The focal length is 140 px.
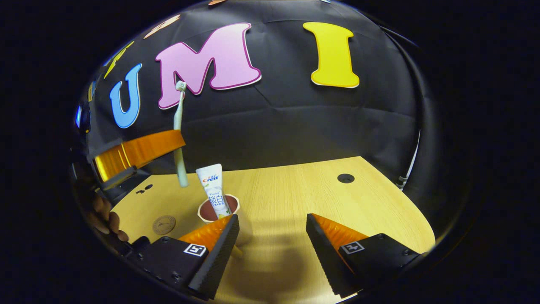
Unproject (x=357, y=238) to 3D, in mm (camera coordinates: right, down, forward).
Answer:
(70, 77, 70)

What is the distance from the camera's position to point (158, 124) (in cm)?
38.8

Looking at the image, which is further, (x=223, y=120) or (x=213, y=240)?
(x=223, y=120)

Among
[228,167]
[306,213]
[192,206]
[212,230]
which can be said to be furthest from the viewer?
[228,167]

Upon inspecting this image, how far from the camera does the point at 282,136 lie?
45.2 cm

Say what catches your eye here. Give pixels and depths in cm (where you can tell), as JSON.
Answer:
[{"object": "toothbrush", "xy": [177, 123]}, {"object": "cup", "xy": [207, 212], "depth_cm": 21.3}]

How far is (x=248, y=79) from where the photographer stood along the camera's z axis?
1.126ft

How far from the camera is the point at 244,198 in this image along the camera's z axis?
35.6 cm

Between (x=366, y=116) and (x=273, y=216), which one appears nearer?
(x=273, y=216)

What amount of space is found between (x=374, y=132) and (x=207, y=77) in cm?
63.7

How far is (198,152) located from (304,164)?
0.420 meters

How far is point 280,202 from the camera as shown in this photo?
316 mm

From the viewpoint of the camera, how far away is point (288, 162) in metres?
0.514

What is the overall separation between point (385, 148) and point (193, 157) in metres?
0.839

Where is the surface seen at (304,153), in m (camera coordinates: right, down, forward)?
(0.127, 0.005, 0.492)

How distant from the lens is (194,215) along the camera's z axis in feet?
0.958

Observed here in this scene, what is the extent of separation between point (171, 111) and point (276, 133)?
0.385m

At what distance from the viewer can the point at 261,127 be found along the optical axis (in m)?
0.433
